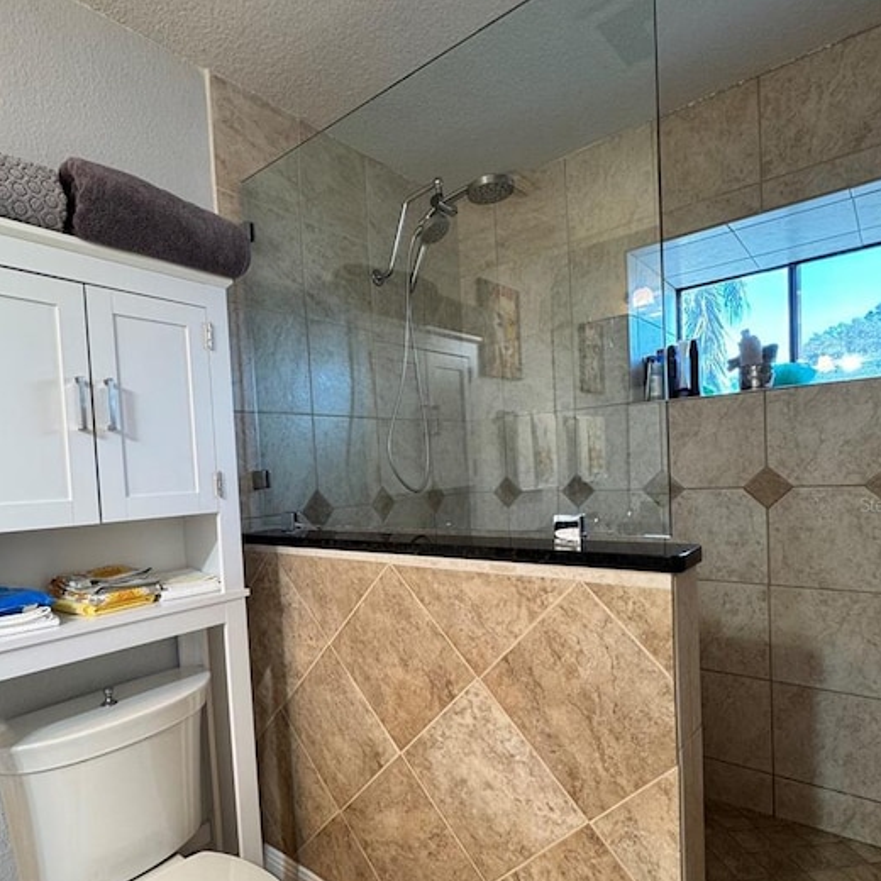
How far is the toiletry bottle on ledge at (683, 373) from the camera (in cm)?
194.9
